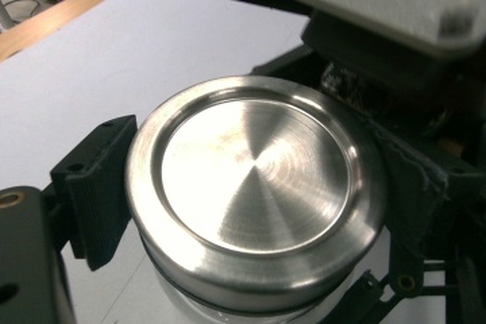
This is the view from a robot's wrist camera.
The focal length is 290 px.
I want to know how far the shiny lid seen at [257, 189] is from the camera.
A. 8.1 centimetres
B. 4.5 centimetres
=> A
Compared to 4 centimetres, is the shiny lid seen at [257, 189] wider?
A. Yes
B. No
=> A
